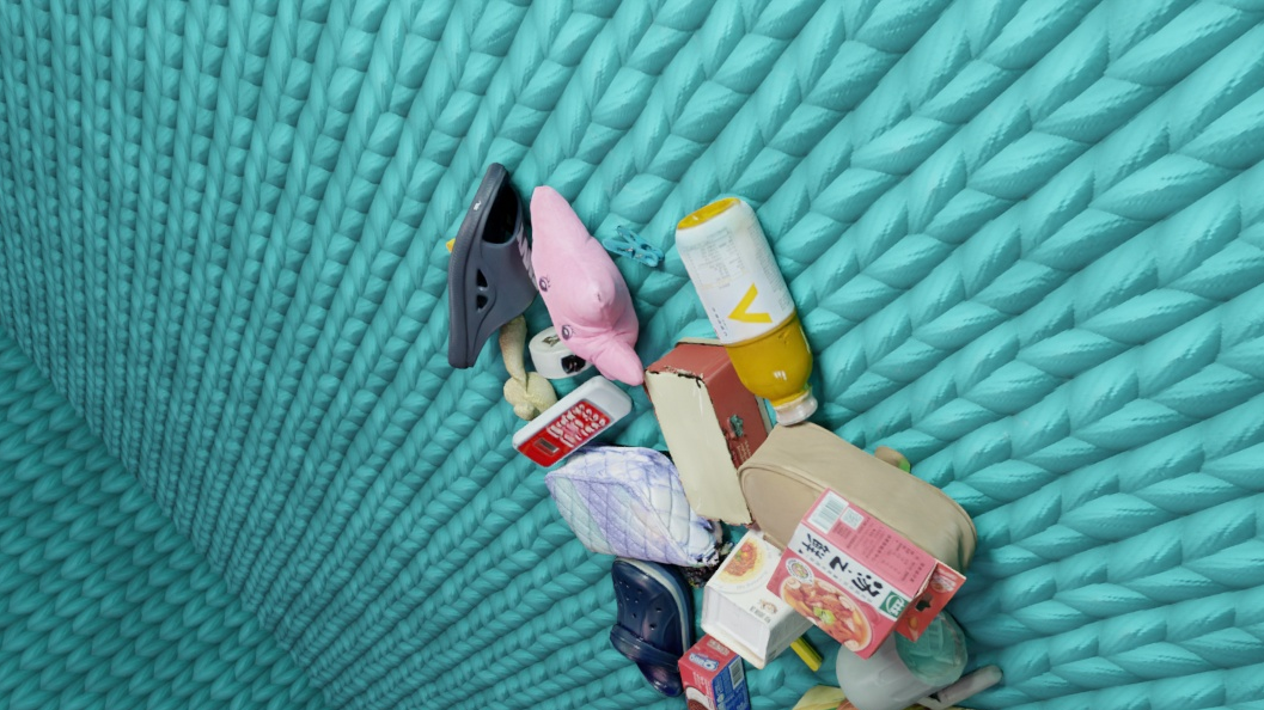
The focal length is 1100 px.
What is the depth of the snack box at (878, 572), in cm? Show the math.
Edge pixels: (791, 535), (928, 625)
Physical size across the view ≈ 13.0 cm
Size in pixels = sqrt((928 - 791)^2 + (625 - 535)^2) = 164 px
Depth = focal length * physical size / size in pixels = 1100 * 13.0 / 164 = 87.2 cm
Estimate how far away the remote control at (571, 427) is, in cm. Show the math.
Edge pixels: (523, 454), (620, 389)
Physical size across the view ≈ 12.2 cm
Size in pixels = sqrt((620 - 523)^2 + (454 - 389)^2) = 117 px
Depth = focal length * physical size / size in pixels = 1100 * 12.2 / 117 = 114.7 cm
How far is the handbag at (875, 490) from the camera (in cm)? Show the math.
Edge pixels: (740, 487), (970, 517)
Physical size across the view ≈ 19.8 cm
Size in pixels = sqrt((970 - 740)^2 + (517 - 487)^2) = 232 px
Depth = focal length * physical size / size in pixels = 1100 * 19.8 / 232 = 93.9 cm
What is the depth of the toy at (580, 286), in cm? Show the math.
Edge pixels: (538, 186), (623, 383)
Physical size across the view ≈ 19.3 cm
Size in pixels = sqrt((623 - 538)^2 + (383 - 186)^2) = 215 px
Depth = focal length * physical size / size in pixels = 1100 * 19.3 / 215 = 98.7 cm
